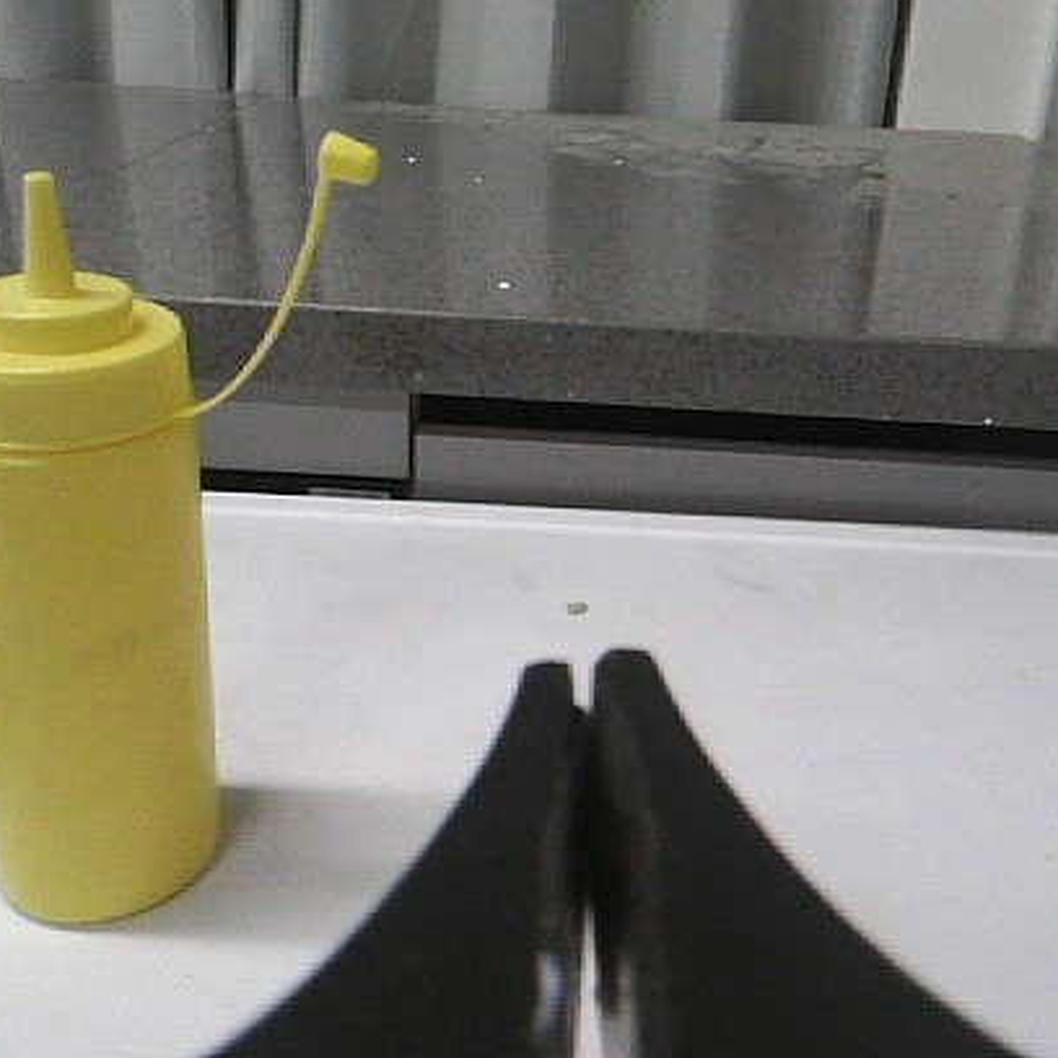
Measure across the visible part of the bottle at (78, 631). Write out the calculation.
True size: about 19.8 cm
Opposite edges: (37, 174), (105, 918)
Size in pixels = sqrt((105 - 37)^2 + (918 - 174)^2) = 747 px
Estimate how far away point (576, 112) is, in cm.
115.1
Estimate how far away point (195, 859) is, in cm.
36.4
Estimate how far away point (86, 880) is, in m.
0.342
